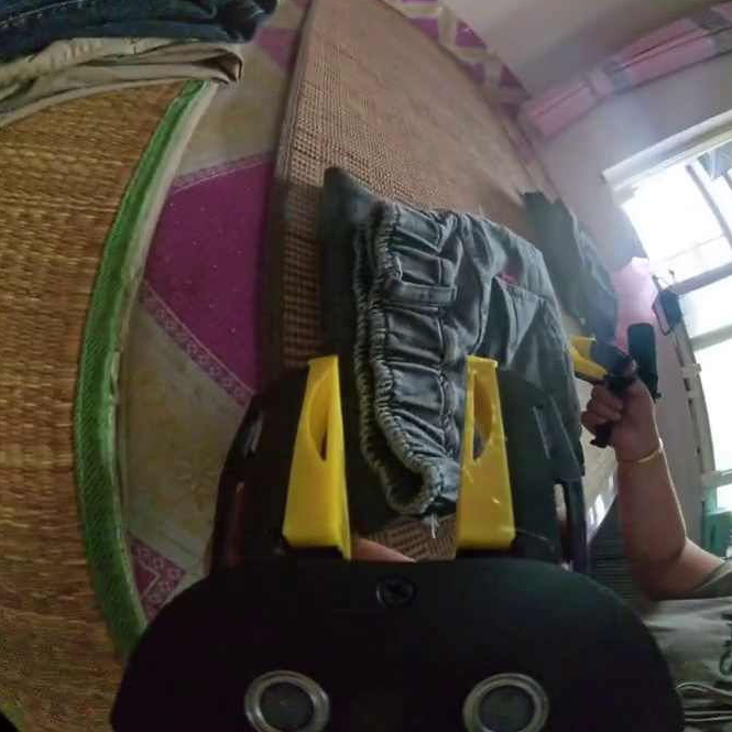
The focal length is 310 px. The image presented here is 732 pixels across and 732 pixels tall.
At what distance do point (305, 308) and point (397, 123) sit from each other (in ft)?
1.349

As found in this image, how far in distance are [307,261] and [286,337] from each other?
0.221ft

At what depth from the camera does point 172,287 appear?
183 mm

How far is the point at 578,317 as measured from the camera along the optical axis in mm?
652

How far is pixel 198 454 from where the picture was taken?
17.0 cm

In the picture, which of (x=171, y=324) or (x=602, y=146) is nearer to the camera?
(x=171, y=324)

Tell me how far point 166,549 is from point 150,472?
1.75 inches

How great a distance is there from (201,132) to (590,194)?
1.929m

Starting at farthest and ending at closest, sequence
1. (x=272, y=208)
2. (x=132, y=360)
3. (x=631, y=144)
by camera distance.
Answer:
(x=631, y=144) → (x=272, y=208) → (x=132, y=360)

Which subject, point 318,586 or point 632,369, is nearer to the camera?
point 318,586

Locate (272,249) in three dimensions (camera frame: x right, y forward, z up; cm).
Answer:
(-7.5, 23.0, 9.0)

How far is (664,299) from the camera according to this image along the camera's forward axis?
3.420ft

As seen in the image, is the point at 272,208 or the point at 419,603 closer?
the point at 419,603

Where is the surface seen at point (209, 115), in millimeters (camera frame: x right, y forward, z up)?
(-158, 218, 231)

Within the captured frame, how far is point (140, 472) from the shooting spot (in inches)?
5.79

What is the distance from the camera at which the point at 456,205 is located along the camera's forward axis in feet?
1.461

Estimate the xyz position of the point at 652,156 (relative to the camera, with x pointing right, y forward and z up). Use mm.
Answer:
(1527, 973, 1155)

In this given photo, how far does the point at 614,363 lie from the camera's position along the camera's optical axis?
306 millimetres

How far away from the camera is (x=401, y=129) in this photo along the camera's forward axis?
41.8 centimetres

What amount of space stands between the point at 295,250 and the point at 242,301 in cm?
6.1

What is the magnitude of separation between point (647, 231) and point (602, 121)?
2.398 feet

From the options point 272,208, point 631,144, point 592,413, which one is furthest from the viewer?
point 631,144

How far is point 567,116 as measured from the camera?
1.231m
